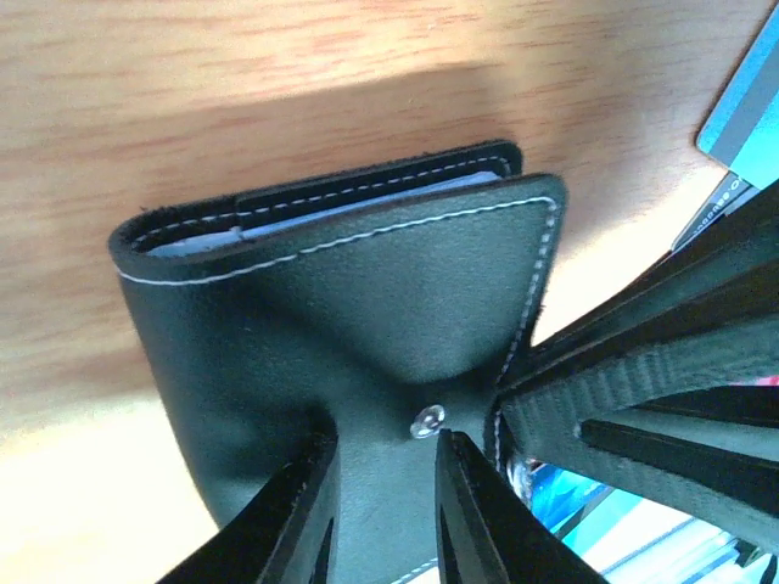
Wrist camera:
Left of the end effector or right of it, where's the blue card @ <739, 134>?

Right.

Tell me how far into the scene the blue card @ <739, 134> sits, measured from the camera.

Roughly 0.127 m.

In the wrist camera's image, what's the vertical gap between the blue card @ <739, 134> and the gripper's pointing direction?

Up 0.054 m.

